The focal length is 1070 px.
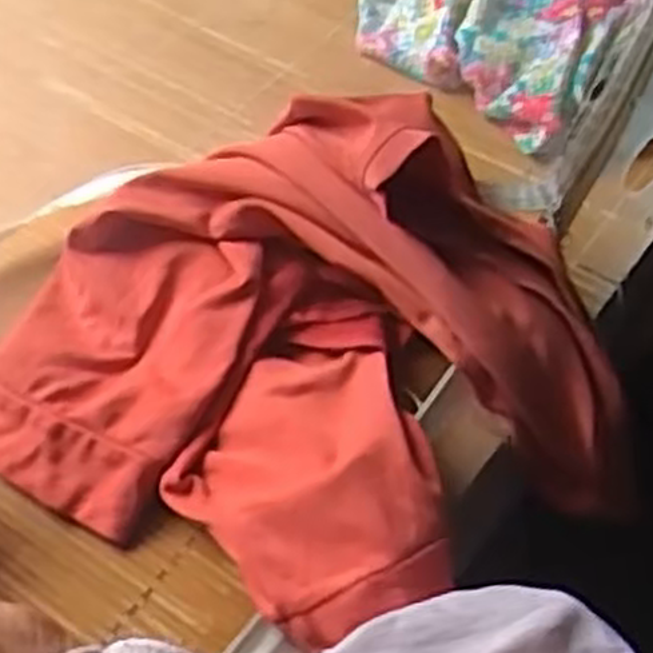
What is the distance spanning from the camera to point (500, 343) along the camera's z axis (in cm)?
55.2

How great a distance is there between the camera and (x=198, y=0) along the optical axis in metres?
0.800

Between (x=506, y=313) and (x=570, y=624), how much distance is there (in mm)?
196

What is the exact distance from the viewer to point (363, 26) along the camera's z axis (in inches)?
30.77

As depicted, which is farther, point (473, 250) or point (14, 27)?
point (14, 27)

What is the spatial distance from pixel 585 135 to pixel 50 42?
38.9cm

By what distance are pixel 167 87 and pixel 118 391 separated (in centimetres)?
28.2

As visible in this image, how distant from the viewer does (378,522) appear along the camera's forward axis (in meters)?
0.486

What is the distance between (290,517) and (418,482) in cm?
6.4

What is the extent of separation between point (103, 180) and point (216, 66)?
173 mm

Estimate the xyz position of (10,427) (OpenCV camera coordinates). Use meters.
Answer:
(-0.155, 0.050, 0.520)

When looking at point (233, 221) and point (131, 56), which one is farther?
point (131, 56)

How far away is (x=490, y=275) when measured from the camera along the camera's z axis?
0.554 m

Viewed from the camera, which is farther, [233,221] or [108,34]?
[108,34]

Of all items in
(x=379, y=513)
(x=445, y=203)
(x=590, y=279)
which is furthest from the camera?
(x=590, y=279)

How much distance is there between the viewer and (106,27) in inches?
30.19

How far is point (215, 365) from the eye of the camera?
0.545 metres

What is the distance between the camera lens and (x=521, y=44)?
2.380 feet

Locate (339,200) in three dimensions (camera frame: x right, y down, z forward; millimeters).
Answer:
(7, -66, 555)

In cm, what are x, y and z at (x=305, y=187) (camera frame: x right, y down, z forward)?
(-1.1, -7.4, 56.3)

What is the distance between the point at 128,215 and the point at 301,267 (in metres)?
0.100

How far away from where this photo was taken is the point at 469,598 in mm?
414

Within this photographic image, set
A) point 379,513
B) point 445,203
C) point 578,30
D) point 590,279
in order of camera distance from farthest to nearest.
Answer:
point 578,30 → point 590,279 → point 445,203 → point 379,513
